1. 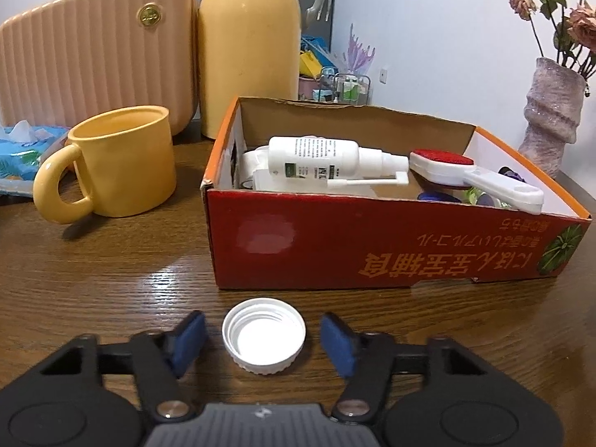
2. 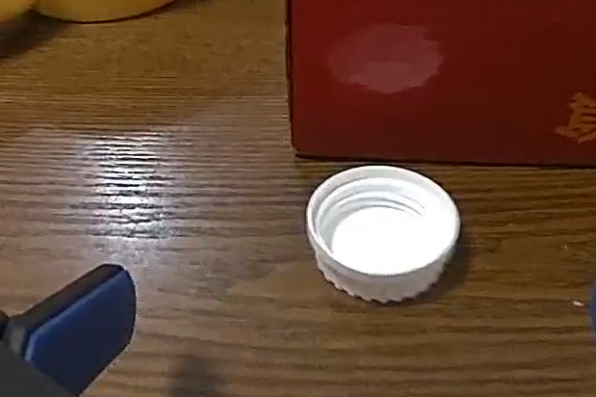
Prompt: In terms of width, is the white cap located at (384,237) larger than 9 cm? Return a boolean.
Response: False

